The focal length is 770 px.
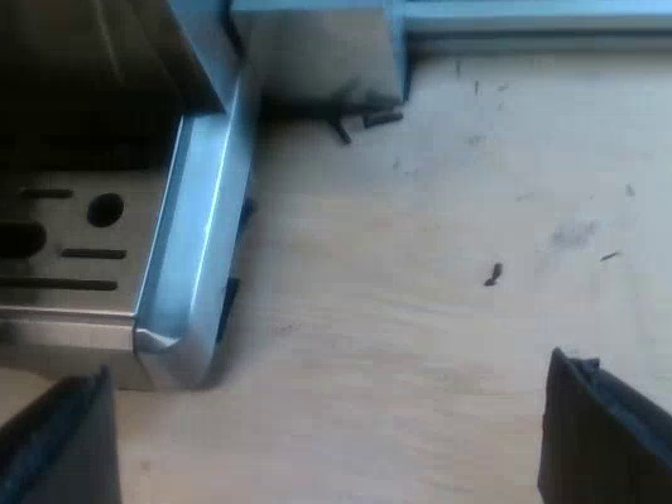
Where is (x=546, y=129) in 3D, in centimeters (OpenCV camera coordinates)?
(11.4, -6.6, 42.3)

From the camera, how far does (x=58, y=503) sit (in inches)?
3.38

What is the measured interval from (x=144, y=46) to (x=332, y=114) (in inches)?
5.03

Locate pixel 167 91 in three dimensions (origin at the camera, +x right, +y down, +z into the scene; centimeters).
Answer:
(-8.5, -8.1, 38.9)

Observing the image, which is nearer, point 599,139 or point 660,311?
point 660,311

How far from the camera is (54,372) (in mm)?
406

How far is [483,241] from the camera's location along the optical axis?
1.324 feet

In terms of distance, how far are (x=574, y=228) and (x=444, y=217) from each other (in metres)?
0.066

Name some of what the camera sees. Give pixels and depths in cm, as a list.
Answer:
- squared aluminium block (312,25): 39.4 cm

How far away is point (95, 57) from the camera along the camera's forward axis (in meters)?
0.371

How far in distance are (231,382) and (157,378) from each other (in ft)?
0.130

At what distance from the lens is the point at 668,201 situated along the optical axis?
15.48 inches

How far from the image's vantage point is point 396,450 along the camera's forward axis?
1.207ft

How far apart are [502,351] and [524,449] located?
4.7 centimetres

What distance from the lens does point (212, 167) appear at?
1.257 feet

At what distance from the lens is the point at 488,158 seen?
42.3cm

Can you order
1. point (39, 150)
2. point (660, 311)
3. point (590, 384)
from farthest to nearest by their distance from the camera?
point (39, 150)
point (660, 311)
point (590, 384)

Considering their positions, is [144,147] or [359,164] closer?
[144,147]
